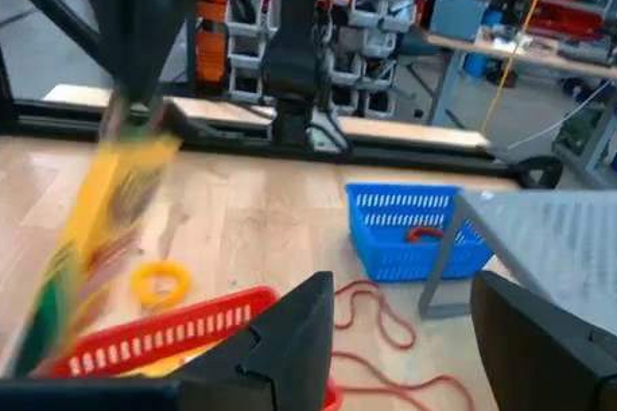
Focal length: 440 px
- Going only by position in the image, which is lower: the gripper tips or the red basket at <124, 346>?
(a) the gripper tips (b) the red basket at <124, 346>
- b
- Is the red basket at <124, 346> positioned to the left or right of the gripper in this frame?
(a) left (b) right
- a
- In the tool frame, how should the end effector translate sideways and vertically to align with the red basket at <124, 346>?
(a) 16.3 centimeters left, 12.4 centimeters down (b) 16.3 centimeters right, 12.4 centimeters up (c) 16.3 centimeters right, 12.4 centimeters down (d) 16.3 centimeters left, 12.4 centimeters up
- a
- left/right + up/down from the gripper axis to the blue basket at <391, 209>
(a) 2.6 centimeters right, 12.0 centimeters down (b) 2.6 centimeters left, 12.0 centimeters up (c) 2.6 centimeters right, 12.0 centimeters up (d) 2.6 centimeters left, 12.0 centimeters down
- a
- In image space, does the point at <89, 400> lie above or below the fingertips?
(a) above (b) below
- b
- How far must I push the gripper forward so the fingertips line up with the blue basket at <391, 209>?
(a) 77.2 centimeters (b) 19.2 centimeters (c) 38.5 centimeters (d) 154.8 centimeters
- c
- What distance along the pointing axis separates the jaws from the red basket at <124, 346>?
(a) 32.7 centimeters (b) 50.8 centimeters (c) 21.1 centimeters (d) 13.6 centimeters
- d
